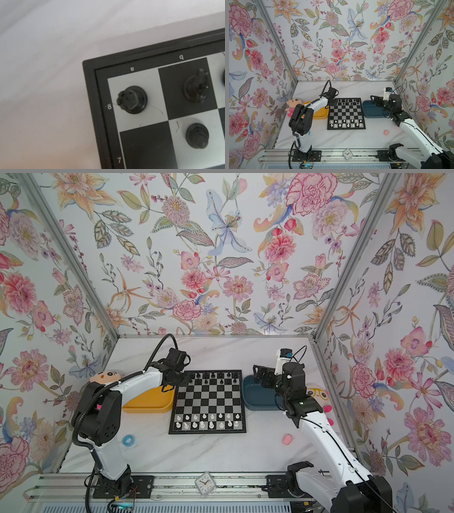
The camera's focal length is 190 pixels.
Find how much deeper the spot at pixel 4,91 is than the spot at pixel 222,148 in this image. 0.074 metres
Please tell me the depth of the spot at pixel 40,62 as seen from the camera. 0.182 metres
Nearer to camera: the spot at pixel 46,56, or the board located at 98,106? the board located at 98,106
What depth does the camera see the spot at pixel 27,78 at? 0.184 metres
